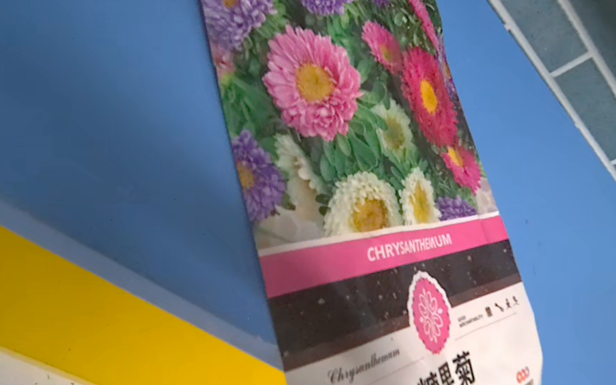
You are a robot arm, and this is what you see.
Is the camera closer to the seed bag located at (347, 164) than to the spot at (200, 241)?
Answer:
no
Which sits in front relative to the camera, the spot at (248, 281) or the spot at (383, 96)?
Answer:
the spot at (248, 281)
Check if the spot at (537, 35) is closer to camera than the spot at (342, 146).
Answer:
no
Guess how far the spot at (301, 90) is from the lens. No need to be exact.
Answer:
14cm
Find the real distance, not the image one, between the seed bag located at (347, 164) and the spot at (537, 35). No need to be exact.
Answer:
34cm
